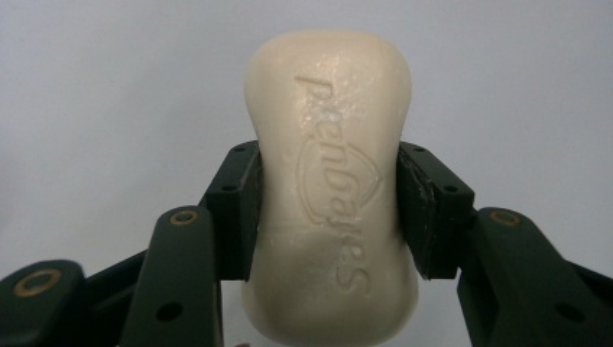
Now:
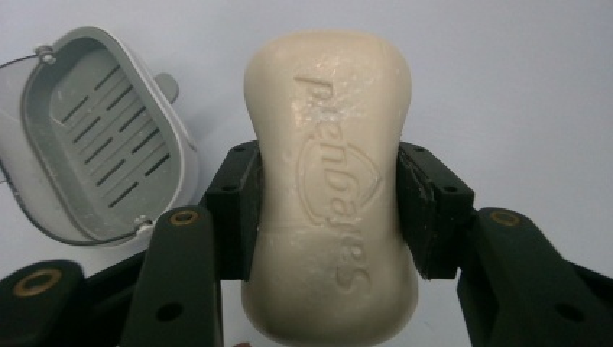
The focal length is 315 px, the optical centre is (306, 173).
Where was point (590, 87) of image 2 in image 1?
[465, 14]
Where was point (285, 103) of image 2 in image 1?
moved
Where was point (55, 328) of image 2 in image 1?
on the gripper
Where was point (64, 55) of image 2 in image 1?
out of view
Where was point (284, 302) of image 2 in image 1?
moved
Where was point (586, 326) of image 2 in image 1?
on the gripper
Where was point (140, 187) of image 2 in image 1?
out of view
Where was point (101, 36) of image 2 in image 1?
out of view
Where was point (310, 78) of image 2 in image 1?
moved
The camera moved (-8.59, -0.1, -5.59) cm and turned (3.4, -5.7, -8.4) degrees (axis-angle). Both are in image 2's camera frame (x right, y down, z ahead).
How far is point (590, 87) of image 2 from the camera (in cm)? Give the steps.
Match in image 1: (465, 14)
Lens distortion: small
Corrected for the turn = (465, 14) rotated by (-3.4, 5.7, 8.4) degrees = (523, 56)
Shift in x = 523 - 590 = -67 px
Pixels from centre = 523 - 306 = 217 px
Depth = (focal length * move right - pixels from centre * move ahead) / shift = (315 * (-8.59) - 217 * (-5.59)) / (-67) = (-2705.85 - (-1213.03)) / (-67) = -1492.82 / (-67) = 22.3 cm
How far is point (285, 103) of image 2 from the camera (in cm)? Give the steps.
Match in image 1: it moved, so can't triangulate
Depth by eye ~ 8.2 cm
